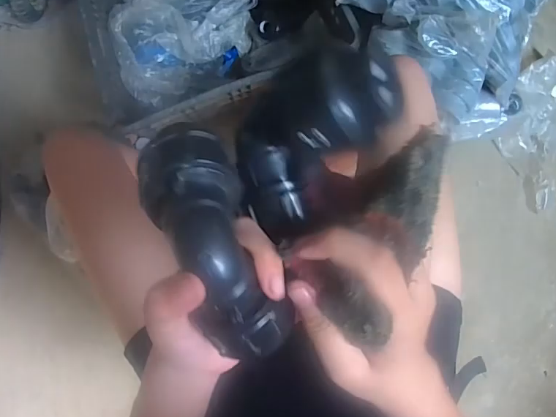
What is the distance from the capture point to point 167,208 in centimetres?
19.9

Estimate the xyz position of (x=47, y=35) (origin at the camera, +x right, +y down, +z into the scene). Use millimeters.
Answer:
(-580, -465, 995)

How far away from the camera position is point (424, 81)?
20.81 inches

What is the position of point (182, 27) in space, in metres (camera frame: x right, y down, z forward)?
(-0.184, -0.368, 0.842)

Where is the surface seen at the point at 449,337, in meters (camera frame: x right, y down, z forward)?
(0.193, 0.139, 0.463)

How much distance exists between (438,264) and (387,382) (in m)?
0.258

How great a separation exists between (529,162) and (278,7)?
2.228 feet

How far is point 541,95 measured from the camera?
96.0cm

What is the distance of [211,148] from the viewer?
0.712 feet

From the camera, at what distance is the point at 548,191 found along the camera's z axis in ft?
3.172

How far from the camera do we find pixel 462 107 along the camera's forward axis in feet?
2.152

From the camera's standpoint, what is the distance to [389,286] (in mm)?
196

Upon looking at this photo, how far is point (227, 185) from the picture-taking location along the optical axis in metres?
0.219

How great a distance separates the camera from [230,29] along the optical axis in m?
0.878
